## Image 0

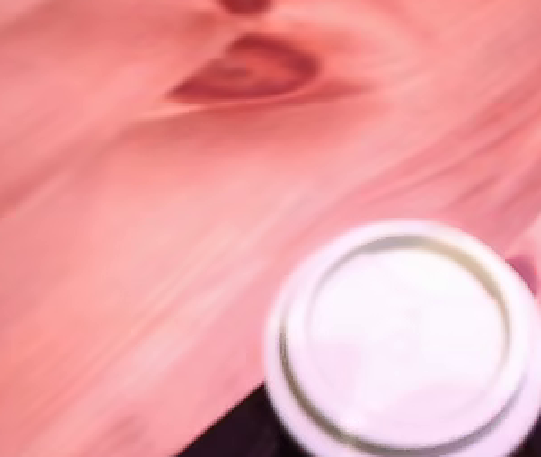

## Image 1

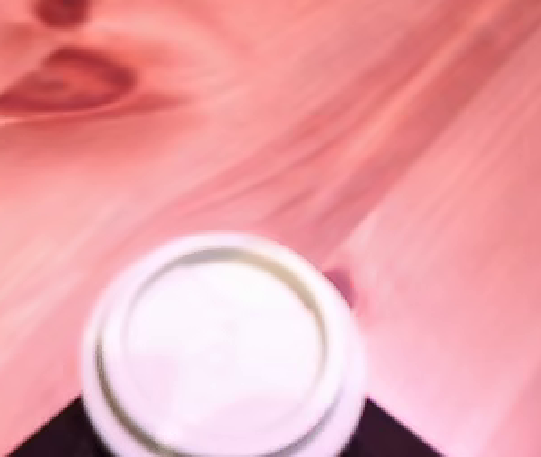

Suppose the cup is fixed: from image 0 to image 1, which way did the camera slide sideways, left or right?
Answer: Right.
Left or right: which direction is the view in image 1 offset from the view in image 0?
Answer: Right.
